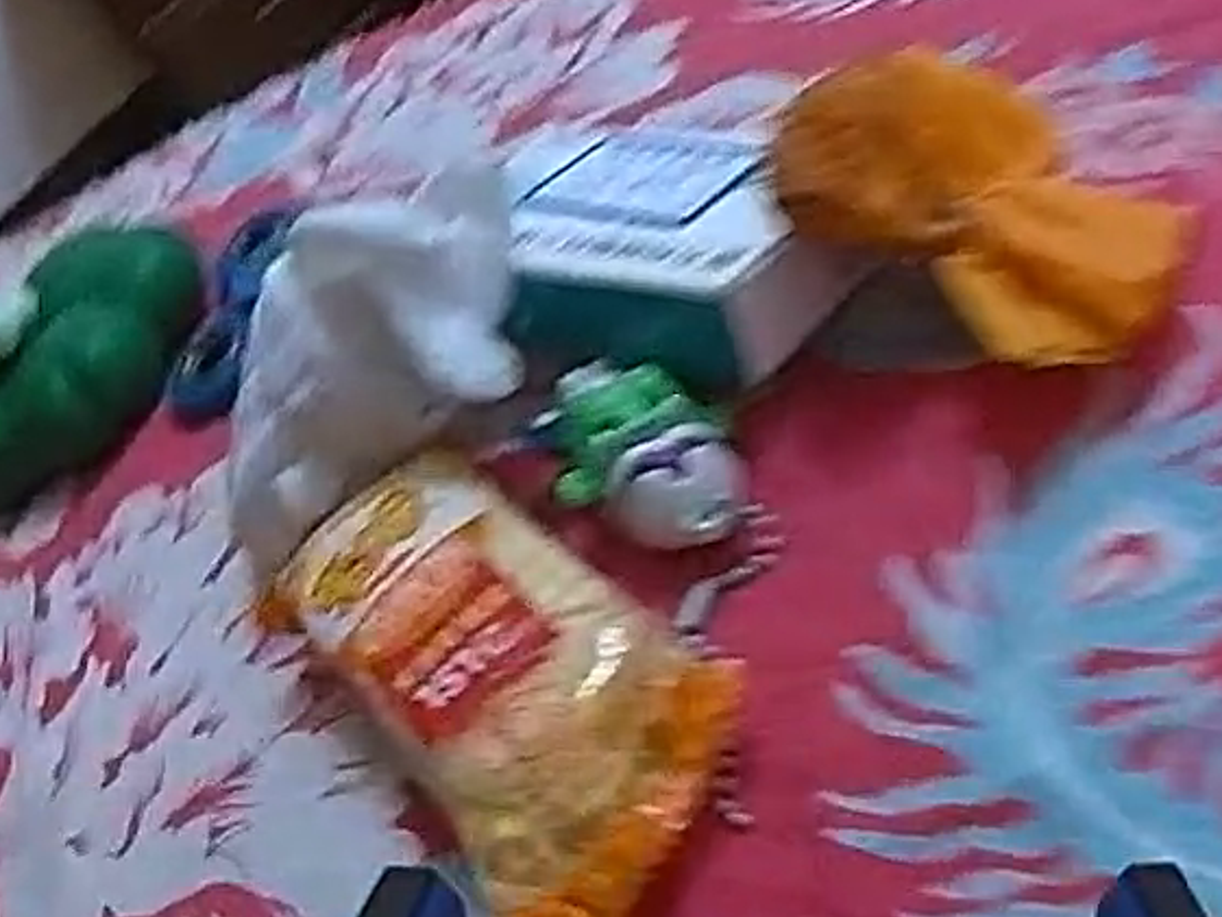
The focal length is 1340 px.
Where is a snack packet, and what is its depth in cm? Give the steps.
Pixel: (545, 706)
Endpoints: (411, 772), (660, 620)
Size in the image = sqrt((660 - 411)^2 + (772 - 620)^2) = 292 px
Real size: about 4.2 cm
Depth = focal length * real size / size in the image = 1340 * 4.2 / 292 = 19.3 cm
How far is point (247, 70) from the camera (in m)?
1.606
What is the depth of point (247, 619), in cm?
24.9
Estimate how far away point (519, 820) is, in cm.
17.2
